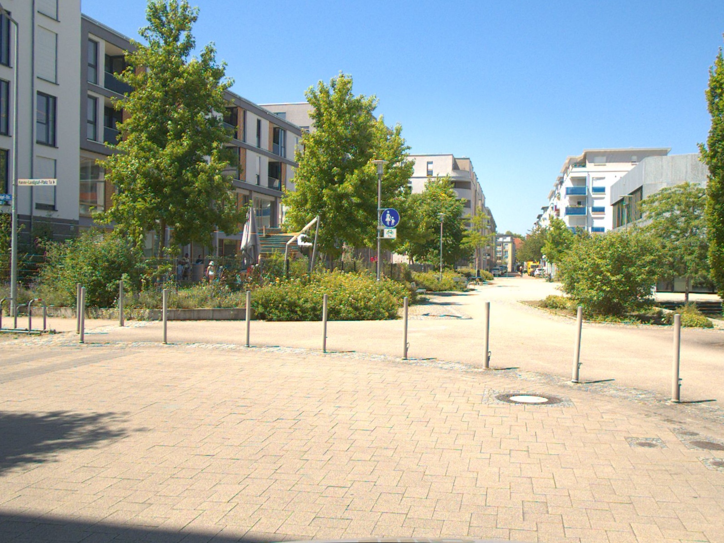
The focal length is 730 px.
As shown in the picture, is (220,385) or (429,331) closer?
(220,385)

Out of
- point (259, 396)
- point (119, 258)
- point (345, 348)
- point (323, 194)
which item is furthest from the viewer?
point (323, 194)

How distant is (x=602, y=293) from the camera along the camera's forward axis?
21.4 m

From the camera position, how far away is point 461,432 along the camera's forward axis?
6.73 meters

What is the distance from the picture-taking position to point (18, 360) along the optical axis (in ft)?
36.7

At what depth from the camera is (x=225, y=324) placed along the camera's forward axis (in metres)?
17.6

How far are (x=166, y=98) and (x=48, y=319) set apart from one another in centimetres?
756

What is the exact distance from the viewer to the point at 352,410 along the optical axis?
772 cm

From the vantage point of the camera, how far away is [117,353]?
12272 mm

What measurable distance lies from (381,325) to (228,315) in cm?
408

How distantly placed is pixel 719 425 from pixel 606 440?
1477 mm

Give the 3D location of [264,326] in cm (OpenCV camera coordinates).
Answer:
(-226, 122, 1704)

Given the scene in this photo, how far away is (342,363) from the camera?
11.3m

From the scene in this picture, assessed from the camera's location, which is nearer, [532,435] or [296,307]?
[532,435]

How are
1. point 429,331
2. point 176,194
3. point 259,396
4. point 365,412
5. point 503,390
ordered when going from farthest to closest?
point 176,194 → point 429,331 → point 503,390 → point 259,396 → point 365,412

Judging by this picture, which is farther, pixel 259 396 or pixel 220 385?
pixel 220 385

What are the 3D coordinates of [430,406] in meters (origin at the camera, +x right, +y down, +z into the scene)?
(0.74, 1.40, 7.95)

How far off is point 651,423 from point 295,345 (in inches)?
295

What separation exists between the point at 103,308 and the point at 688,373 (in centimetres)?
1369

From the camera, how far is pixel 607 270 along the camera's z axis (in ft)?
70.7

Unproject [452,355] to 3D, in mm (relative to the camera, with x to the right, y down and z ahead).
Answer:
(1516, 1341, 12220)

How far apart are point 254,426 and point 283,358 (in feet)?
15.5

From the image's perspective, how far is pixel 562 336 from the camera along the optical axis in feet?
51.0
